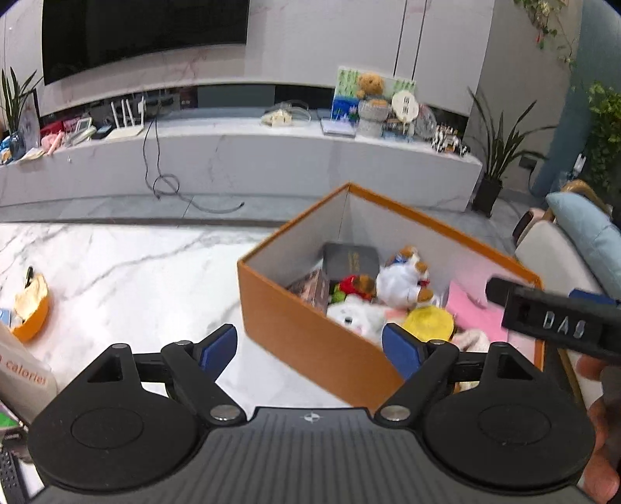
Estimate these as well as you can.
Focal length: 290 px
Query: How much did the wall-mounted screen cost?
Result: Can't tell from the photo
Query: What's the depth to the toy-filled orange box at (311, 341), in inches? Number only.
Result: 9.6
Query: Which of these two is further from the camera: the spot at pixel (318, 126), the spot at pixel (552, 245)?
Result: spot at pixel (318, 126)
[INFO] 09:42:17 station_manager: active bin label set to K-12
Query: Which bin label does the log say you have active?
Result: The log says the active bin label is K-12.
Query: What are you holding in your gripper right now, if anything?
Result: Nothing that can be seen
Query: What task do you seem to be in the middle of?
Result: Sorting or packing items in a box
